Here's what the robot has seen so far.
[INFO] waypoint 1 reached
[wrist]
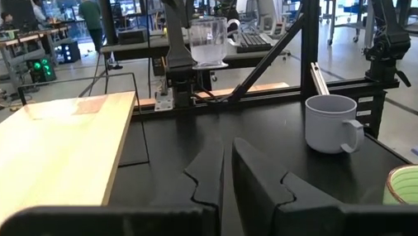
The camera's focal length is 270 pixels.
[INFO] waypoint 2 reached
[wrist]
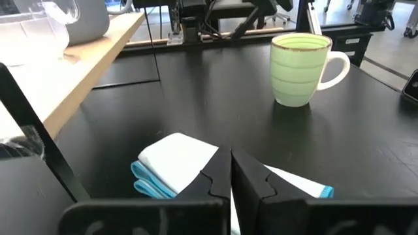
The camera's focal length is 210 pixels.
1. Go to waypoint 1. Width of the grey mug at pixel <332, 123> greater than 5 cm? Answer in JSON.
{"value": true}
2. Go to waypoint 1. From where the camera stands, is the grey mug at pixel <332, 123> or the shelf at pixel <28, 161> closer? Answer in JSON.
{"value": "shelf"}
